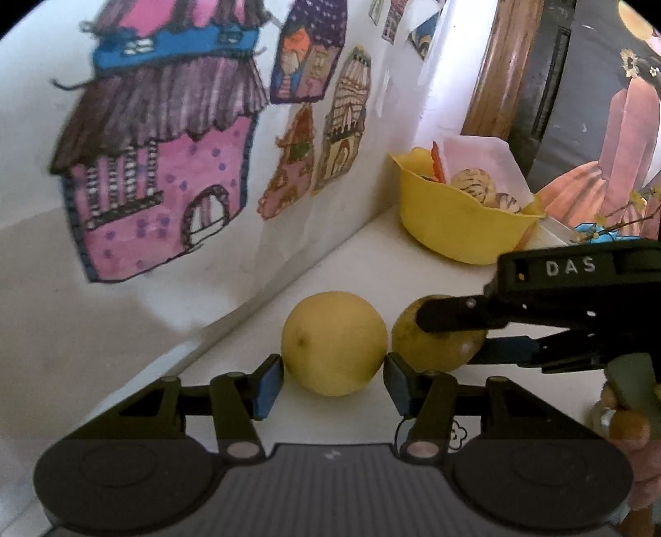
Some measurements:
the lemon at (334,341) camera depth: 0.131 m
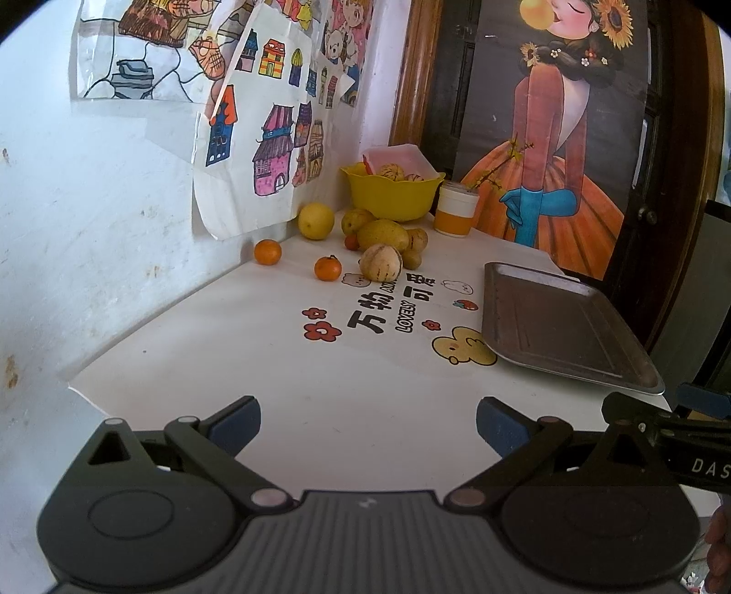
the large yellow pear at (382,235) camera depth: 0.435 m
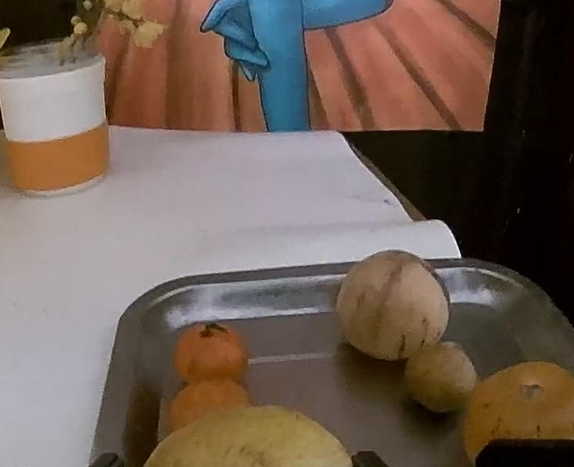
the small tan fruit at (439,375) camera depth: 0.211 m
